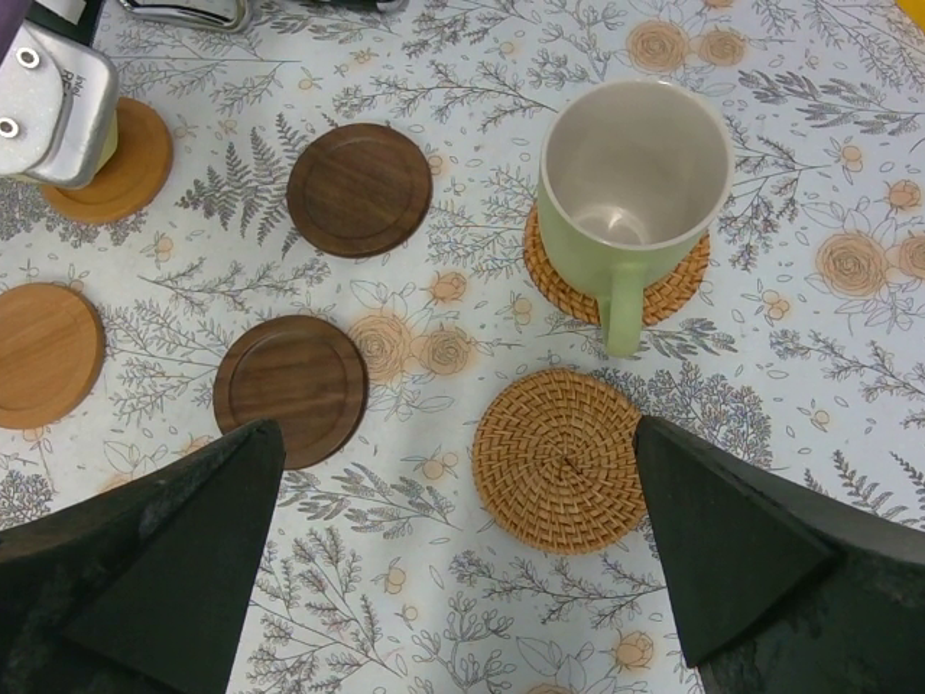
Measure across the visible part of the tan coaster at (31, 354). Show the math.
Physical size ≈ 9.0 cm
Edge pixels: (31, 284), (31, 428)
Apparent size = 428 − 284 = 144 px
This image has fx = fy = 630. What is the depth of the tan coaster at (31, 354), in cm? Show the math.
Depth = focal length × physical size ÷ apparent size = 630 × 9.0 ÷ 144 = 39.4 cm
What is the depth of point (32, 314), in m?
0.380
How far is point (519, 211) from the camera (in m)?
0.380
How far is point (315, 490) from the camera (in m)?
0.349
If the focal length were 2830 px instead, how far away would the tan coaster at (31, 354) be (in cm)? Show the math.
Depth = focal length × physical size ÷ apparent size = 2830 × 9.0 ÷ 144 = 176.9 cm
